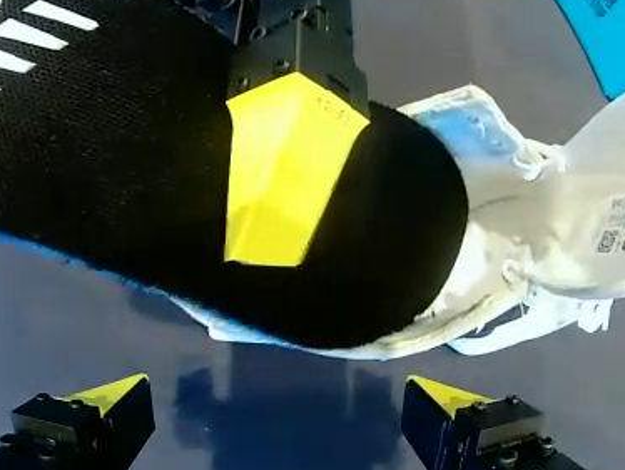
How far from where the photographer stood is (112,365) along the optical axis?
0.19 metres

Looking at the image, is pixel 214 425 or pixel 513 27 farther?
pixel 513 27

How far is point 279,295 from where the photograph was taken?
0.08 m

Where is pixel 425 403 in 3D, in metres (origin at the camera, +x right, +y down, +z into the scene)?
(0.034, 0.048, 0.089)

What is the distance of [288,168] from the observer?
68 mm

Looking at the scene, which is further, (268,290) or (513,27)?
(513,27)

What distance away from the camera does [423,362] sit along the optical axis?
0.20m

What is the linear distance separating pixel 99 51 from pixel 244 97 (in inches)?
1.23

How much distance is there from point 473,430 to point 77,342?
0.23 meters

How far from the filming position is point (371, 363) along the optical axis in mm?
197

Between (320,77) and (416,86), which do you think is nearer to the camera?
(320,77)

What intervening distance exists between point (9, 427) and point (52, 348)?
94 millimetres

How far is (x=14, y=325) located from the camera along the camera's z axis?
7.40 inches

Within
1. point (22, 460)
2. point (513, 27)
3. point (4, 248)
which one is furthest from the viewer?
point (513, 27)

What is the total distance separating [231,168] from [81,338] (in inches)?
7.89

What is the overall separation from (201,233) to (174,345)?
0.16m

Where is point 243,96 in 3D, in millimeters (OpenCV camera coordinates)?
(-14, -29, 68)

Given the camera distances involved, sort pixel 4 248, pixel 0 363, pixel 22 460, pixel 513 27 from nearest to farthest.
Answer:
1. pixel 22 460
2. pixel 0 363
3. pixel 4 248
4. pixel 513 27

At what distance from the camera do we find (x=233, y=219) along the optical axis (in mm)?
69

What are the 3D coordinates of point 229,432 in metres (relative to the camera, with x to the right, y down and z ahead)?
(-0.048, 0.119, 0.183)

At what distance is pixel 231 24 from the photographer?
0.283 ft

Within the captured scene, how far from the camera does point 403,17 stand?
26.2 cm
